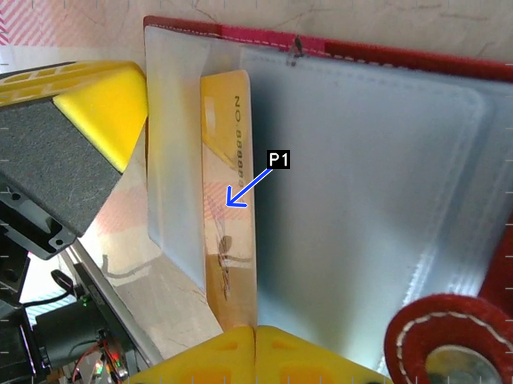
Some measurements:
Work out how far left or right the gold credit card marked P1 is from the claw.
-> 0.007 meters to the left
